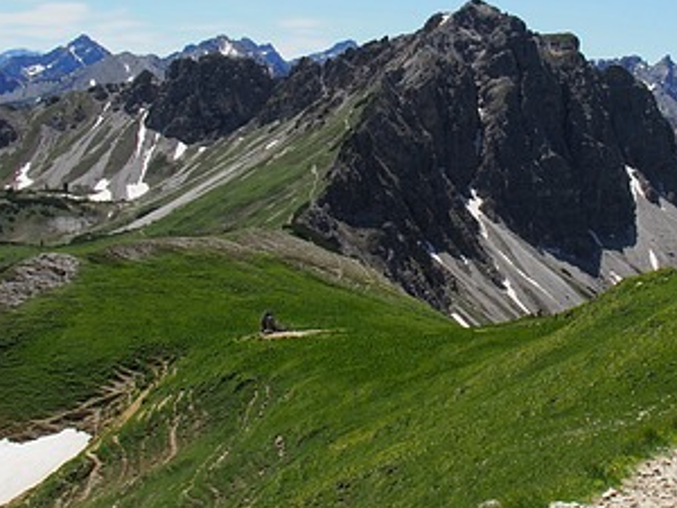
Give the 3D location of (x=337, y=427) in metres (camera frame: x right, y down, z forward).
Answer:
(0.02, 9.38, 51.45)

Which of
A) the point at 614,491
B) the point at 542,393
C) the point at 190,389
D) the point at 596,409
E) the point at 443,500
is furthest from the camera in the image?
the point at 190,389

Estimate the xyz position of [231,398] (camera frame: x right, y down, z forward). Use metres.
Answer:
(-7.32, 10.16, 68.14)

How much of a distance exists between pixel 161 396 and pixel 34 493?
1205 centimetres

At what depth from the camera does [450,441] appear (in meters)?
35.7

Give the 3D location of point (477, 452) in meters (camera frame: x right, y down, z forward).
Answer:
(4.65, 6.67, 31.31)

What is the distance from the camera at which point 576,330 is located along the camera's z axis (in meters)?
47.8

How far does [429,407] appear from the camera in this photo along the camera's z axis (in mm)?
46176

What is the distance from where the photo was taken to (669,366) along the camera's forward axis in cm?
3266

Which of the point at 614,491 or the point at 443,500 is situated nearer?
the point at 614,491

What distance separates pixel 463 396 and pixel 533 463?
18450 mm

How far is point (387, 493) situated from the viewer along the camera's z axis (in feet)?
106

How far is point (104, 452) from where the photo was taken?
2699 inches

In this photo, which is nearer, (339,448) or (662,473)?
(662,473)

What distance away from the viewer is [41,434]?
81281mm

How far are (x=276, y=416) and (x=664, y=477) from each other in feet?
130

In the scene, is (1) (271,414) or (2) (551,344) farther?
(1) (271,414)

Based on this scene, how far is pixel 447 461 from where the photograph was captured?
32096 millimetres

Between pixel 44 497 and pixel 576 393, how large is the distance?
142 ft

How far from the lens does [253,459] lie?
53.6m

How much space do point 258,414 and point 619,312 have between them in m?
25.4

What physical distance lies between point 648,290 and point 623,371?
62.4 ft

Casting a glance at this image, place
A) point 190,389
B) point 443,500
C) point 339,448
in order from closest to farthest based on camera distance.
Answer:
point 443,500 < point 339,448 < point 190,389
